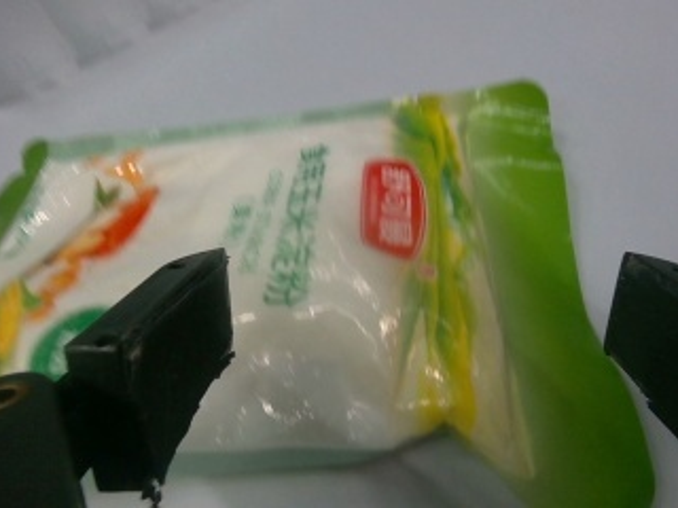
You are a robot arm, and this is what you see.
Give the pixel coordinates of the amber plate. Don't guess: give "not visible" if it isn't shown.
not visible
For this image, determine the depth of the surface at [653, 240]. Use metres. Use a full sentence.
The surface at [653, 240] sits 0.149 meters from the camera.
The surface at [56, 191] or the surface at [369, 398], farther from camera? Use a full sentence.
When the surface at [56, 191] and the surface at [369, 398] are compared by camera distance, the farther is the surface at [56, 191].
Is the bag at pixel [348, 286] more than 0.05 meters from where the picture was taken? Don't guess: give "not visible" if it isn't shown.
yep
